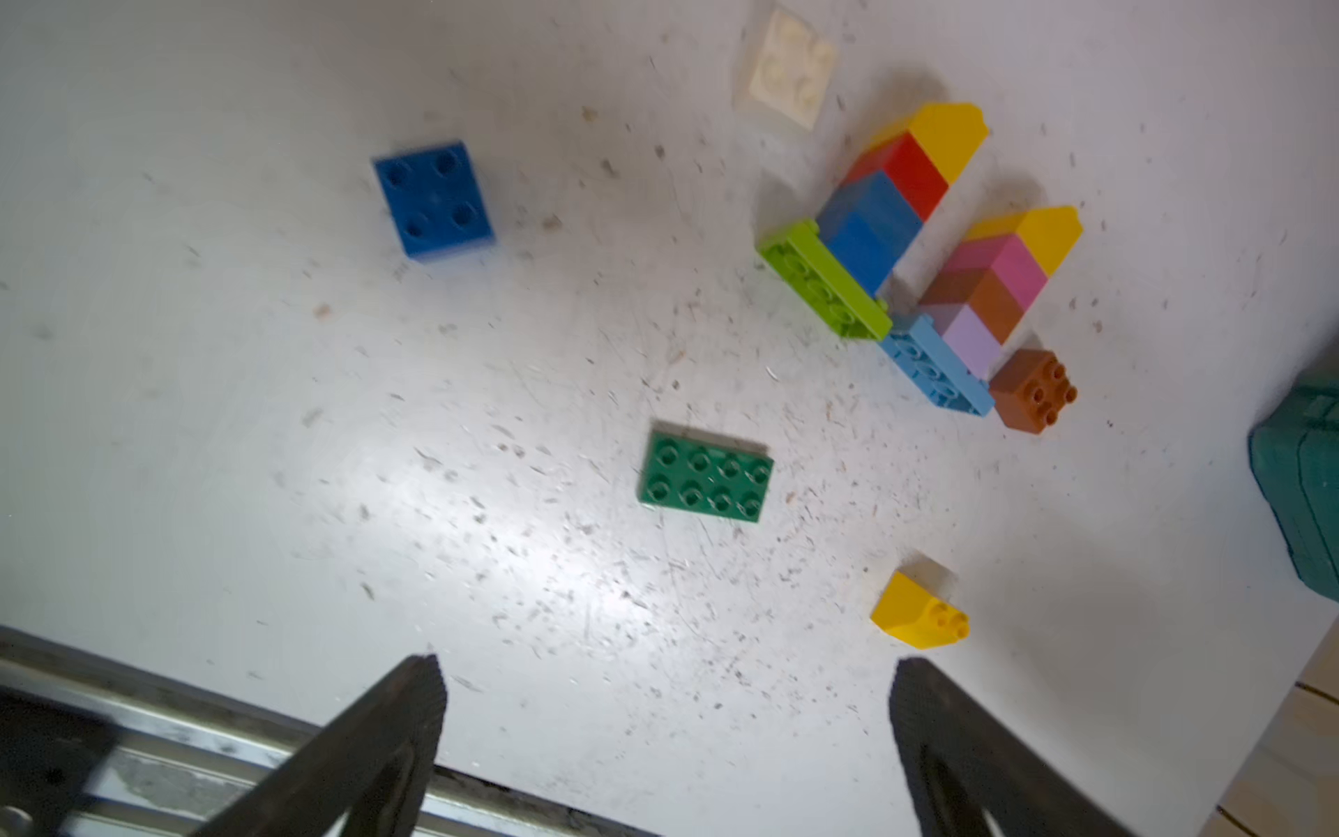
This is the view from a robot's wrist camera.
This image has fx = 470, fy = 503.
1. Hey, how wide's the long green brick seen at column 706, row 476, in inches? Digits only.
1.3
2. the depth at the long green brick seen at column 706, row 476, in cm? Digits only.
22.2
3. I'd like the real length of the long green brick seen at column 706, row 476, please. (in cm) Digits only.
6.3
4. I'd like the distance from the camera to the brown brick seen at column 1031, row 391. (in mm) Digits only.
245
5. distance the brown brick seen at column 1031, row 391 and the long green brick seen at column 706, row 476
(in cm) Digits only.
17.9
